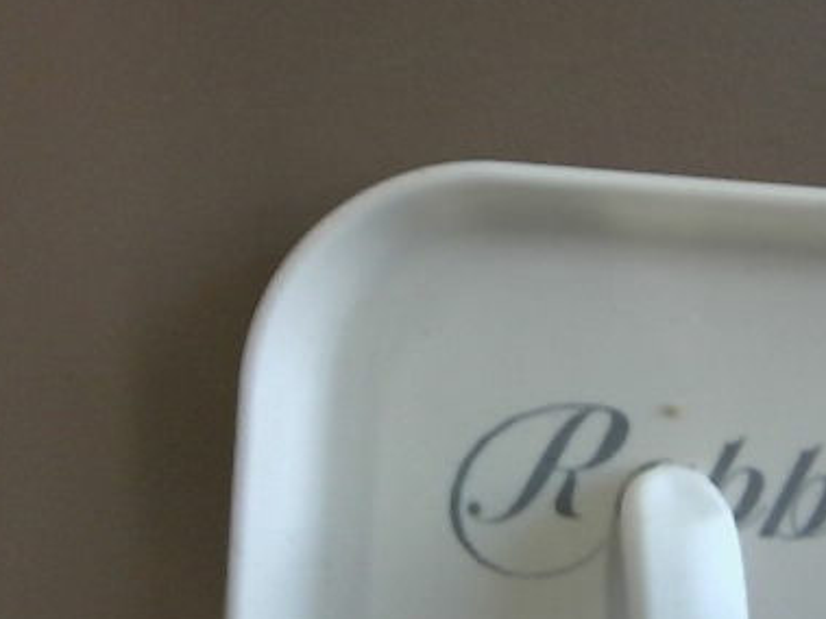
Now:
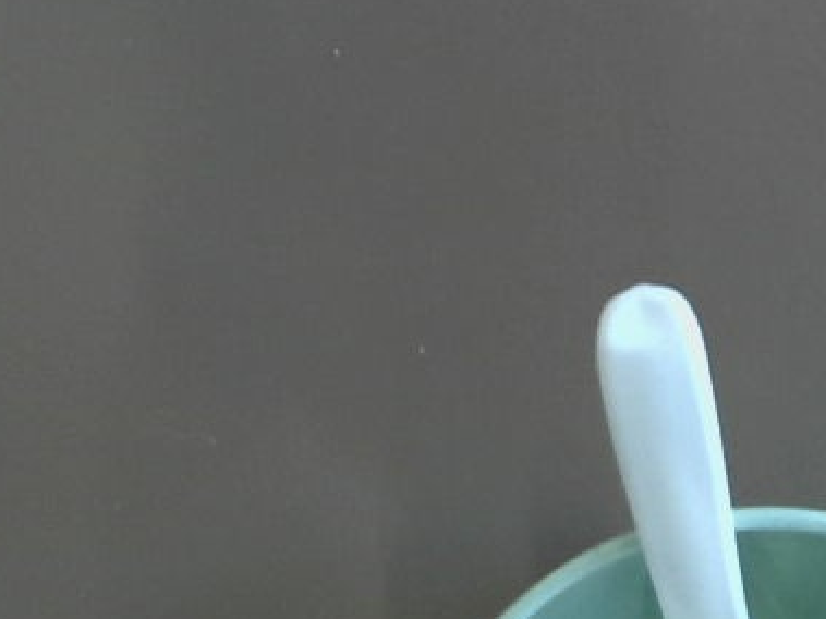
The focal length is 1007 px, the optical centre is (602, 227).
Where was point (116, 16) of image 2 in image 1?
out of view
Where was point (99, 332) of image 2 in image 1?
out of view
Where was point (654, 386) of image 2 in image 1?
out of view
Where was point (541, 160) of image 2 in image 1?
out of view
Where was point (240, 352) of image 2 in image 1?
out of view
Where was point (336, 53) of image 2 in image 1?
out of view
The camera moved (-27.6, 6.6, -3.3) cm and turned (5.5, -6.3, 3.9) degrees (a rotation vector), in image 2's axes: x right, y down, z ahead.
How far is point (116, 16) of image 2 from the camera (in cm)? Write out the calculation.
Match in image 1: out of view, so can't triangulate
Depth ≈ 25.6 cm
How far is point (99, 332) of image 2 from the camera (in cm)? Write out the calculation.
Match in image 1: out of view, so can't triangulate
Depth ≈ 25.3 cm
